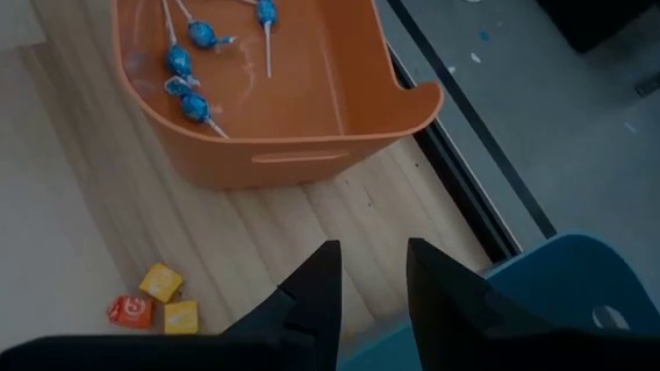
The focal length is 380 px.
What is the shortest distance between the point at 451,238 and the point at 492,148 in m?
1.330

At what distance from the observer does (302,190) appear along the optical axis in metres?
0.315

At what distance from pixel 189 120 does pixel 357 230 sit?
0.532 ft

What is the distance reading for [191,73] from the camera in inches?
12.36

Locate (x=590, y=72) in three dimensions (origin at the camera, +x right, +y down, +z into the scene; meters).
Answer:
(1.344, -0.580, 1.949)

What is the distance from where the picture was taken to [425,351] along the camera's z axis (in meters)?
0.084

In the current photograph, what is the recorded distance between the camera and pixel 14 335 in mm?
220

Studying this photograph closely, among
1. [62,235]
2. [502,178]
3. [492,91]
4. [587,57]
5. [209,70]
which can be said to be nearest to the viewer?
[62,235]

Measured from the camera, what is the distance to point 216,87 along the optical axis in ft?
1.045

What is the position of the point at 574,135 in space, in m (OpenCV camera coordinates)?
(1.128, -0.230, 1.742)

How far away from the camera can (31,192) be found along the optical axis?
248 millimetres

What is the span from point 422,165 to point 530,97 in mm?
1644

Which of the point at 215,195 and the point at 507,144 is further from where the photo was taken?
the point at 507,144

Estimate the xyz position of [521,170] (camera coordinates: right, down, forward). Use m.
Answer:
(0.784, -0.061, 1.553)

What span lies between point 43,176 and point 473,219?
1.142 feet

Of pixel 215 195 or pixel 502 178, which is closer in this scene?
pixel 215 195

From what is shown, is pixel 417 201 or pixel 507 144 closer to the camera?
pixel 417 201

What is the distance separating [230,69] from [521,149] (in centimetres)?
154.9

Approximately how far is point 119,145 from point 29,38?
107 mm

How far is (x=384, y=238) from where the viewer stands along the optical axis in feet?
1.066

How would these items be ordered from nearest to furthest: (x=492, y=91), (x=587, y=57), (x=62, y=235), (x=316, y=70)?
1. (x=62, y=235)
2. (x=316, y=70)
3. (x=492, y=91)
4. (x=587, y=57)

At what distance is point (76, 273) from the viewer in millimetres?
240

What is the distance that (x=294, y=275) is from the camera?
81 mm
